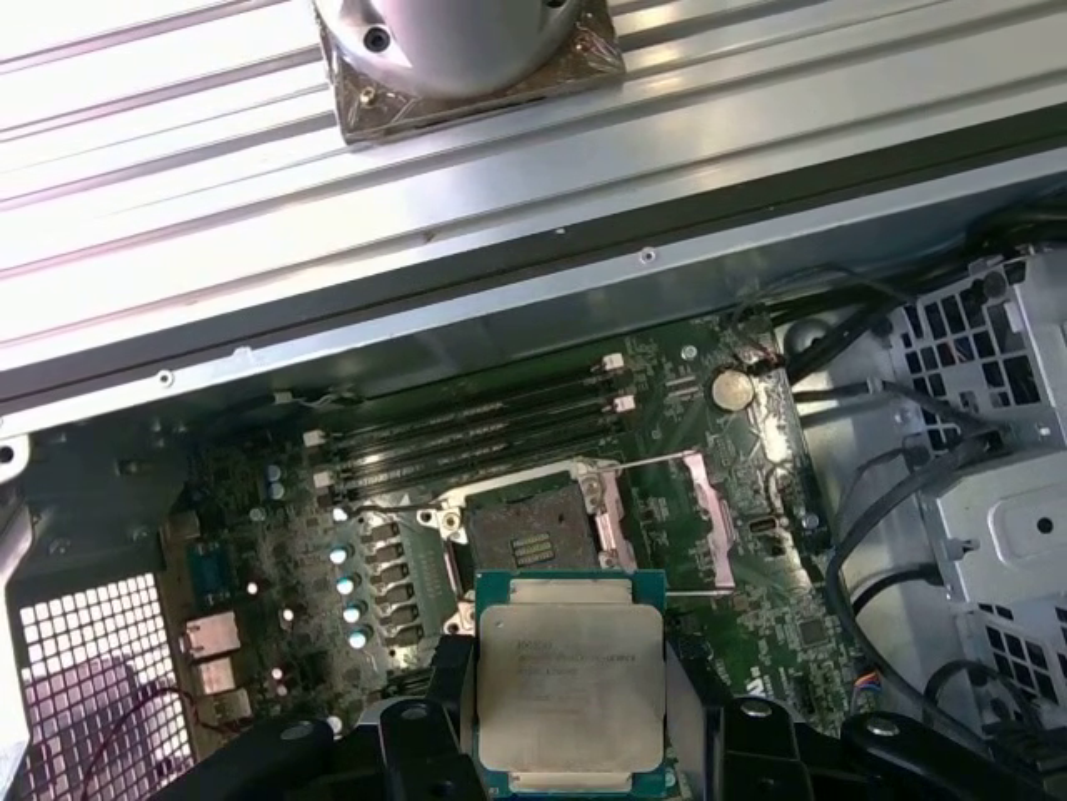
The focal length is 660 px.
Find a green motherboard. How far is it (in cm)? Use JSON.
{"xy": [354, 513], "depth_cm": 32.5}
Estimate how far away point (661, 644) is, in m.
0.15
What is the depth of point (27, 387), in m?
0.18
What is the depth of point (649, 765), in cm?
15.3
